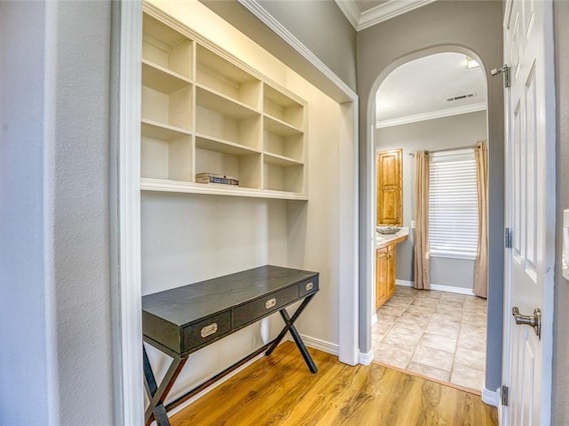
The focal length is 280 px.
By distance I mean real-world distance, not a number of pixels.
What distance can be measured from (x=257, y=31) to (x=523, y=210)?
1.41 metres

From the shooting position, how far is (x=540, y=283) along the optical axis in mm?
657

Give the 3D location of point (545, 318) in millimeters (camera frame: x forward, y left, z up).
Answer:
(587, -581, -235)

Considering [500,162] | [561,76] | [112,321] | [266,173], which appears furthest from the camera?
[266,173]

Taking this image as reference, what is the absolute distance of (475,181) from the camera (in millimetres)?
3805

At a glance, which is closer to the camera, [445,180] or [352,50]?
[352,50]

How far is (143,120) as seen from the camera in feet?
4.38

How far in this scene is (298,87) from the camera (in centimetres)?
250

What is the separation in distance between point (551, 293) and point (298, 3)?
69.1 inches

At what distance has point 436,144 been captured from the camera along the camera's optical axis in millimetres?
4036

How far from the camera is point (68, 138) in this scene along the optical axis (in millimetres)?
711

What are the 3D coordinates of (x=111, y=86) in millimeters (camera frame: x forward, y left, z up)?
(793, 477, 352)

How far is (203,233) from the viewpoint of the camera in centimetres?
191

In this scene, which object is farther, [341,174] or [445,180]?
[445,180]

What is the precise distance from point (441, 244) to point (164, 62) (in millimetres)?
4204

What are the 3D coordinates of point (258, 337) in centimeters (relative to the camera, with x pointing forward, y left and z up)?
(234, 21, -105)

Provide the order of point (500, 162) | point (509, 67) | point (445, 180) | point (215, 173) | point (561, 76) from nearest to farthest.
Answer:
point (561, 76), point (509, 67), point (500, 162), point (215, 173), point (445, 180)

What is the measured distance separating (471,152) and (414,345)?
2.87 metres

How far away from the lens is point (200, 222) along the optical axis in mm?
1884

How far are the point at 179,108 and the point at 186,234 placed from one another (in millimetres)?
763

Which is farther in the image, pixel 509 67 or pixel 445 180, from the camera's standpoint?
pixel 445 180

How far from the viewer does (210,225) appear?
6.41 feet

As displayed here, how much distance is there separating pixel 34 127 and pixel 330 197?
1919mm
